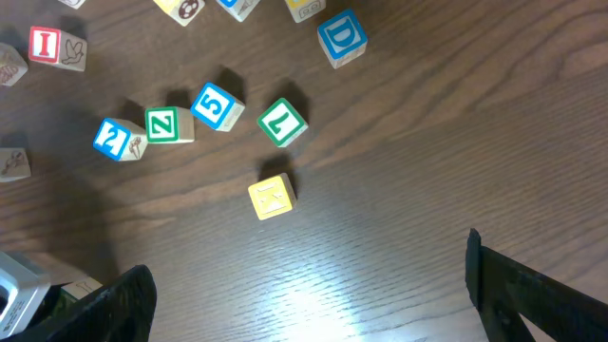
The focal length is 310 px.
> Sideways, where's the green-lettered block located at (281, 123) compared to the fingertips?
left 17 millimeters
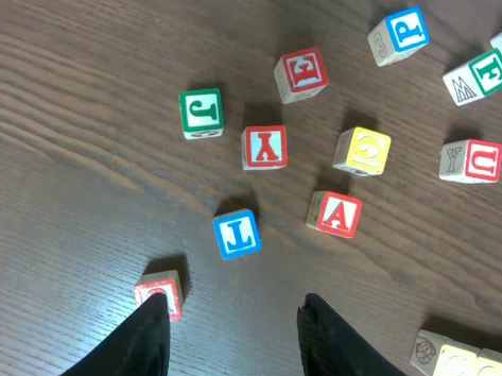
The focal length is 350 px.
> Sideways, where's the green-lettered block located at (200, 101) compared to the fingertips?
left 23 millimeters
